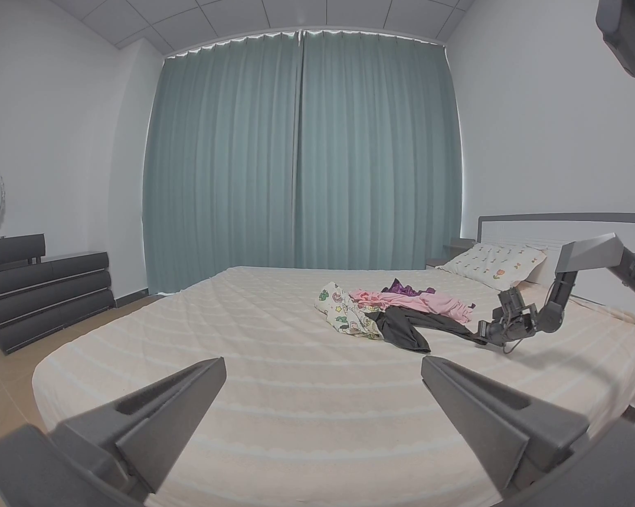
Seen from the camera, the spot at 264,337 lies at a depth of 55 centimetres.
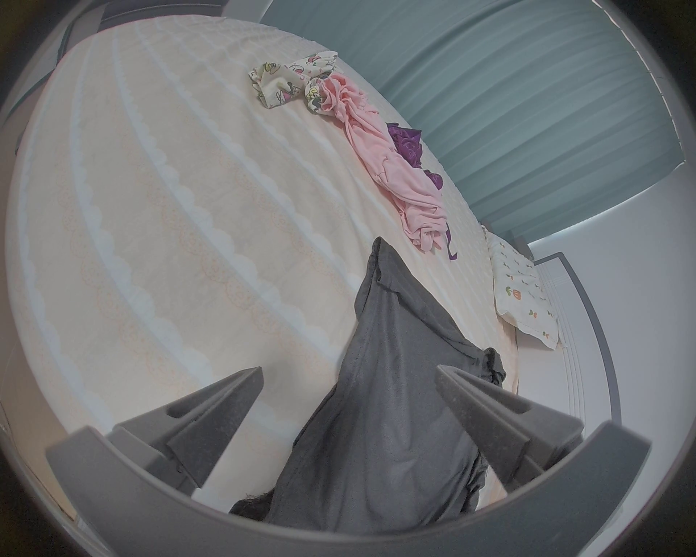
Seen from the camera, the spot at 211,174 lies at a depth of 14 centimetres.
